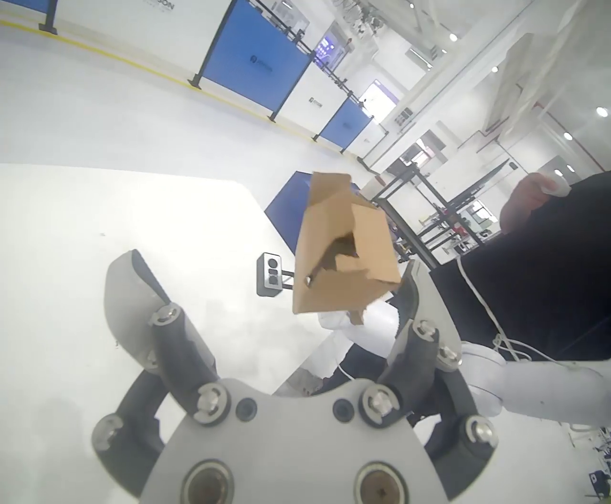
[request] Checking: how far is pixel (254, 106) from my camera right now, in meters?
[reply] about 3.578m
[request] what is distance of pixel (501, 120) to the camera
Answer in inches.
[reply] about 214.8in
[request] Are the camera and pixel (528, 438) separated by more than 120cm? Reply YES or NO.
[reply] YES
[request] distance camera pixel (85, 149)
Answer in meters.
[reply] about 1.330m
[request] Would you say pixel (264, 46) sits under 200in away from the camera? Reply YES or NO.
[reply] YES
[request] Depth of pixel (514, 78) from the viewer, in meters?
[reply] about 4.761m
